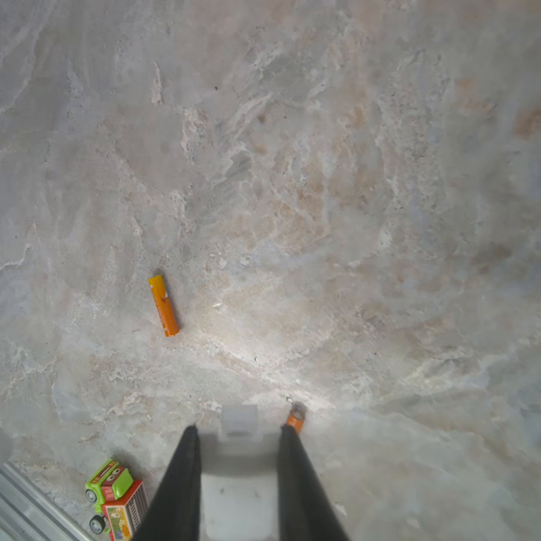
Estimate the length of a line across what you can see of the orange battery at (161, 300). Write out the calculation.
Real size ≈ 4.3 cm
Opposite edges: (154, 276), (173, 335)
Size in the image = sqrt((173 - 154)^2 + (335 - 276)^2) = 62 px
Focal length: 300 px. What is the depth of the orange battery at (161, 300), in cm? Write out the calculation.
Depth = focal length * real size / size in the image = 300 * 4.3 / 62 = 20.8 cm
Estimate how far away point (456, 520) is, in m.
0.177
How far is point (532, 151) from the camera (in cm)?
14.4
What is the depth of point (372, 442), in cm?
18.8
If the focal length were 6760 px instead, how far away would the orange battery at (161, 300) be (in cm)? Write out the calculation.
Depth = focal length * real size / size in the image = 6760 * 4.3 / 62 = 468.8 cm
